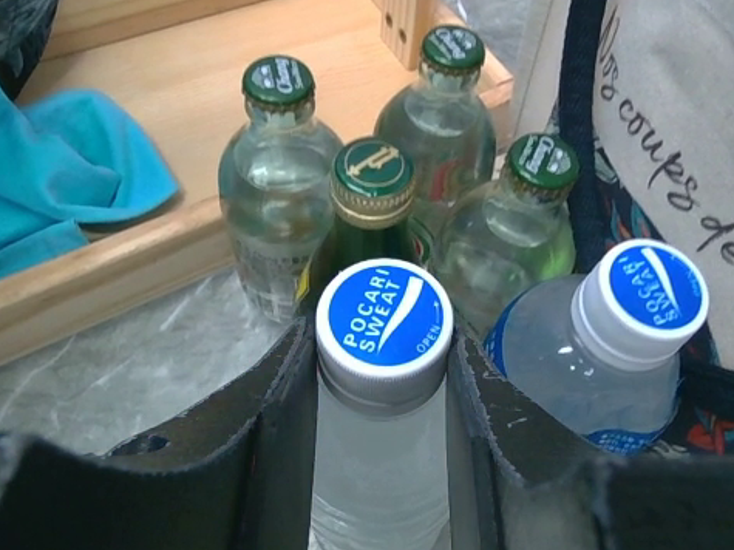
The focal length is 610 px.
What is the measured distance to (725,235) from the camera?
0.602 ft

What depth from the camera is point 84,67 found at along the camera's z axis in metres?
0.455

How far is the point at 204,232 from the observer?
0.344m

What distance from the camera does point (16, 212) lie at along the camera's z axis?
1.168 feet

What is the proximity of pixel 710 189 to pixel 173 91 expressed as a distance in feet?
1.242

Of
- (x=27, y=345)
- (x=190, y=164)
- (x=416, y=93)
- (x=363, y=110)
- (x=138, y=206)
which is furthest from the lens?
(x=363, y=110)

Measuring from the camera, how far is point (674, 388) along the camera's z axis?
18.2cm

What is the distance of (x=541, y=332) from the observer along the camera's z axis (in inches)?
7.12

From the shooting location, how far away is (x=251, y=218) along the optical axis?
274 mm

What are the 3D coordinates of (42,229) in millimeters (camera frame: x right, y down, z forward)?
(-185, -26, 357)

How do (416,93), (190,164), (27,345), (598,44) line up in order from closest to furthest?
1. (598,44)
2. (416,93)
3. (27,345)
4. (190,164)

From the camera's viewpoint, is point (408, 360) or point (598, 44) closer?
point (408, 360)

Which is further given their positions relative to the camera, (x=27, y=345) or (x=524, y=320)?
(x=27, y=345)

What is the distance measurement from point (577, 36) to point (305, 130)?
11.3 cm

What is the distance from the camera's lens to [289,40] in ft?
1.581

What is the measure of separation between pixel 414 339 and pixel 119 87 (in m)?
0.402

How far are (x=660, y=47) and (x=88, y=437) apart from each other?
0.324 metres

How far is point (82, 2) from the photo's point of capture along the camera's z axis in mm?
436

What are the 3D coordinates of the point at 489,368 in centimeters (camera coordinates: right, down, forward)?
(2.4, 1.8, 11.7)

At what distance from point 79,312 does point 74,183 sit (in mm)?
77

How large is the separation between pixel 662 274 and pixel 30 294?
294 mm

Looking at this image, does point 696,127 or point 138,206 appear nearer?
point 696,127

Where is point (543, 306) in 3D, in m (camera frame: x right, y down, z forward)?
(0.055, 0.010, 0.186)
